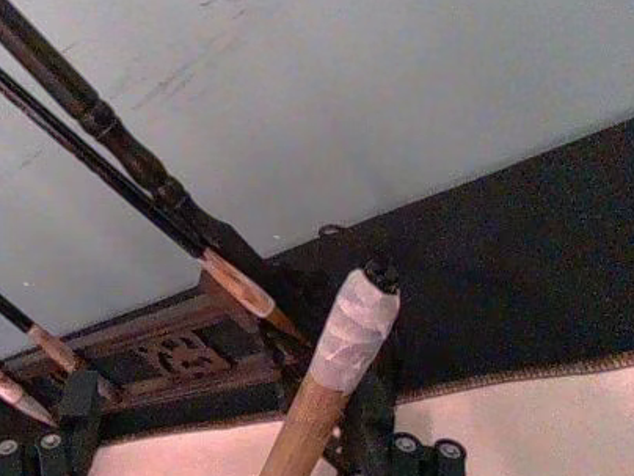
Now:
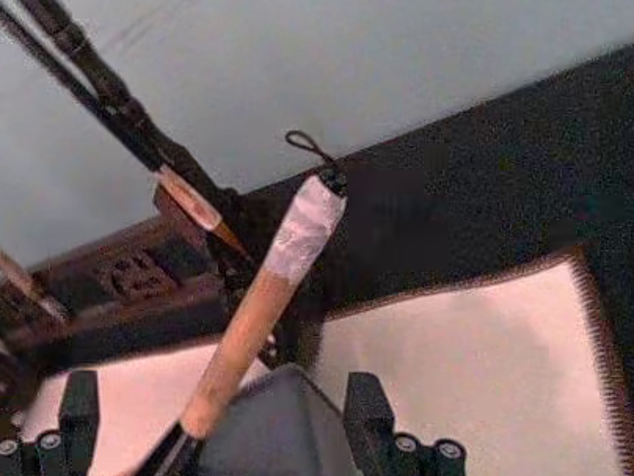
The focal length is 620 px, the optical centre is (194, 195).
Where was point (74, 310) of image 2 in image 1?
[122, 385]
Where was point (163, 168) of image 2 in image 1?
[207, 253]
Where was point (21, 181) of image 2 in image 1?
[68, 234]
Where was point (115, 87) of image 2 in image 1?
[150, 166]
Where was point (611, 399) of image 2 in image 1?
out of view
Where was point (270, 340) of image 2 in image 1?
[336, 435]
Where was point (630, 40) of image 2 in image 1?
out of view
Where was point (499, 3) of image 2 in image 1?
[583, 35]
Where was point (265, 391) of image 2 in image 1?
out of view
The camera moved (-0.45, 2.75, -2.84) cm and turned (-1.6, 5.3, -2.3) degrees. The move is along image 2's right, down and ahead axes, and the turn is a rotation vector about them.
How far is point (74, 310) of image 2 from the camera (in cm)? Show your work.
Same point in image 1: (122, 385)
Lens distortion: small
Without the rotation = (122, 385) rotated by (1.6, -5.3, 2.3) degrees = (57, 365)
Shift in y = 365 - 310 = 55 px
Pixels from centre = 365 - 195 = 170 px
Depth = (focal length * move down - pixels from centre * move ahead) / shift = (620 * 2.75 - 170 * (-2.84)) / 55 = (1705 - (-482.8)) / 55 = 2187.8 / 55 = 39.8 cm
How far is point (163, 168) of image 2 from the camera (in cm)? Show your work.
Same point in image 1: (207, 253)
Lens distortion: small
Without the rotation = (207, 253) rotated by (1.6, -5.3, 2.3) degrees = (148, 235)
Shift in y = 235 - 168 = 67 px
Pixels from centre = 235 - 195 = 40 px
Depth = (focal length * move down - pixels from centre * move ahead) / shift = (620 * 2.75 - 40 * (-2.84)) / 67 = (1705 - (-113.6)) / 67 = 1818.6 / 67 = 27.1 cm
